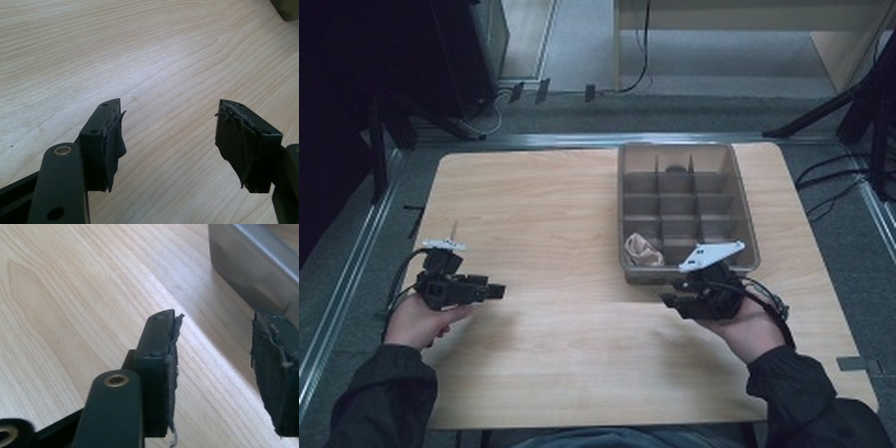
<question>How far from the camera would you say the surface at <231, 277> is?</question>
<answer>18.1 centimeters.</answer>
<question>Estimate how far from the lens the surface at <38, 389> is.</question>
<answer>19.5 centimeters.</answer>
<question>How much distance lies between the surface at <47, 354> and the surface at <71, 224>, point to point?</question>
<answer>10.7 centimeters.</answer>
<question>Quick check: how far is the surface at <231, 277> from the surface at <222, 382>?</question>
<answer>6.7 centimeters.</answer>
